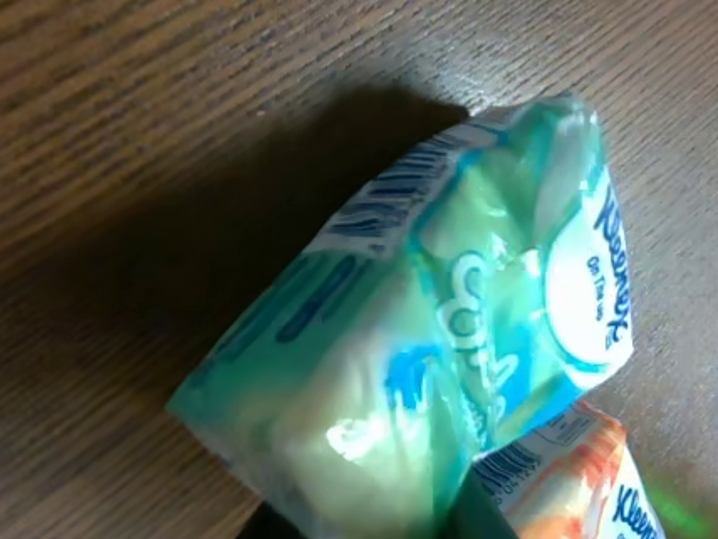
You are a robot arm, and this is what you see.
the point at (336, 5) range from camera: 9 centimeters
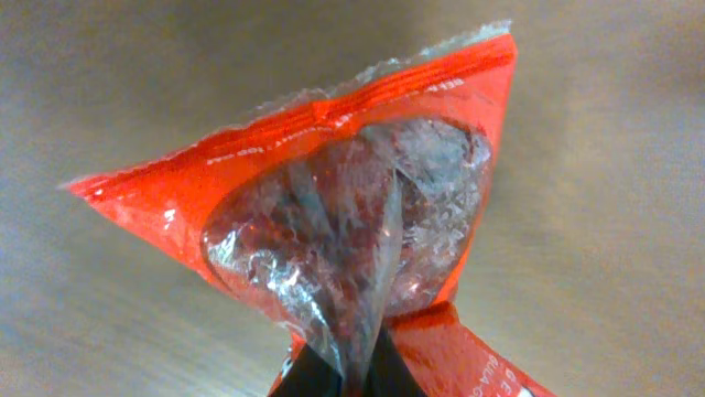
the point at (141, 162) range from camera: 13 centimeters
